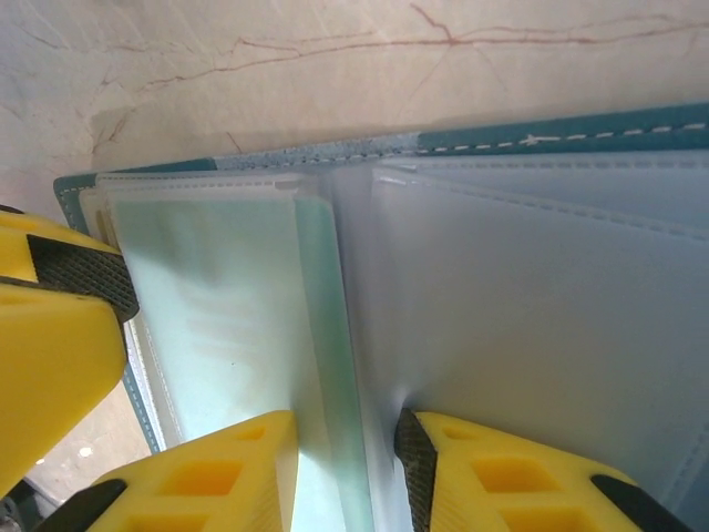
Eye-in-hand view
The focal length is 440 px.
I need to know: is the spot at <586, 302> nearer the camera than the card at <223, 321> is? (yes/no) yes
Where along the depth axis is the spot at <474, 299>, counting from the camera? around 0.069 meters
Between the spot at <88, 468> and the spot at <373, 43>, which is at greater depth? the spot at <88, 468>
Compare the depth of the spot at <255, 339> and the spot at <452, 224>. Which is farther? the spot at <255, 339>
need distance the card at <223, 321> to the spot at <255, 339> around 0.009 meters
